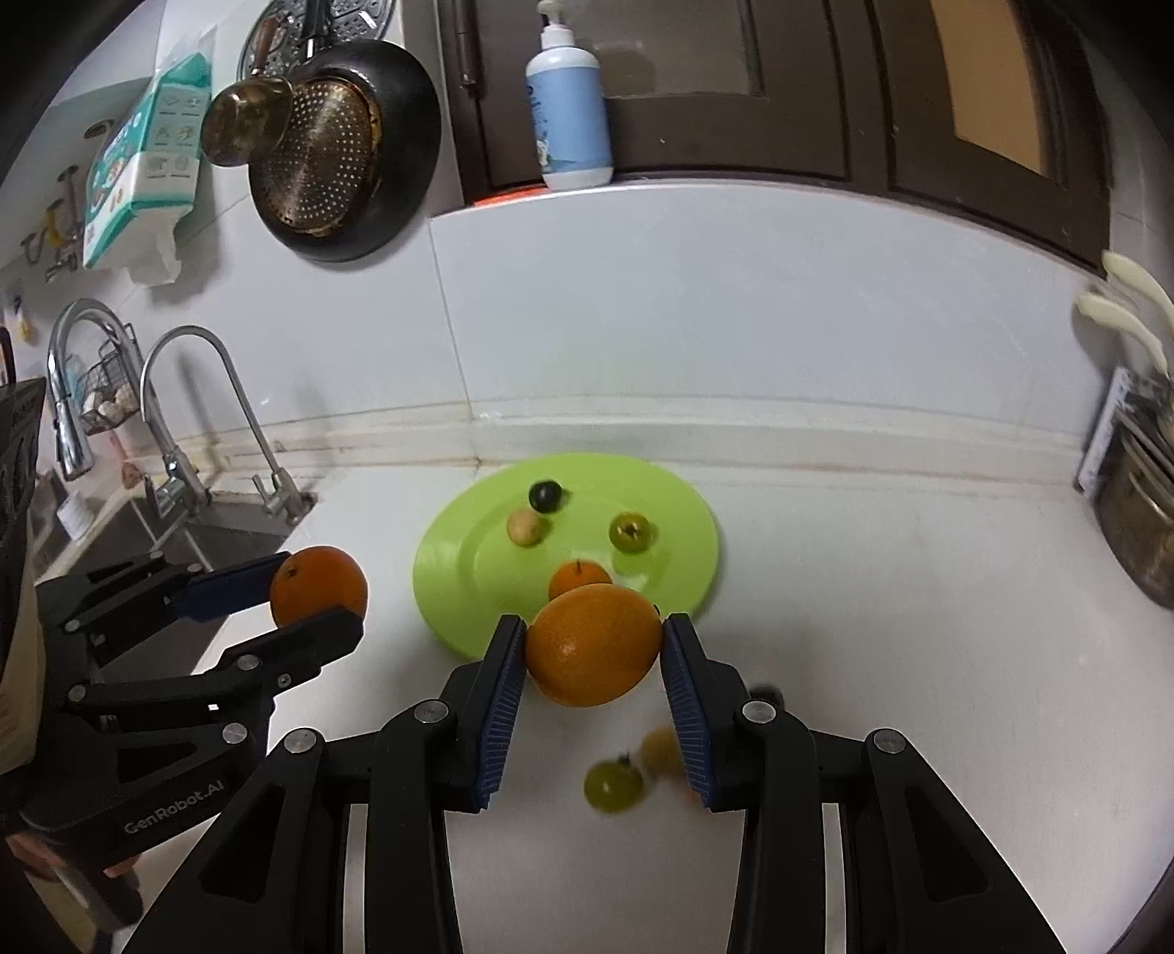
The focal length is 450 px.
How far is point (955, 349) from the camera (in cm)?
28.9
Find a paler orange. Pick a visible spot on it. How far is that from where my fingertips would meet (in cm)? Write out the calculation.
Where the fingertips would meet: at (597, 628), depth ≈ 12.9 cm
Paler orange: at (595, 644), depth ≈ 10.5 cm
Forward = object depth - fingertip depth = 10.5 - 12.9 = -2.4 cm
Right of the fingertips ≈ -0.1 cm
Down from the fingertips ≈ -0.3 cm
Distance = sqrt(forward^2 + right^2 + down^2) = sqrt((-2.4)^2 + (-0.1)^2 + (-0.3)^2) = 2.4 cm
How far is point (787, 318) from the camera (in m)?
0.319
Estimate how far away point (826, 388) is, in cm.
34.8
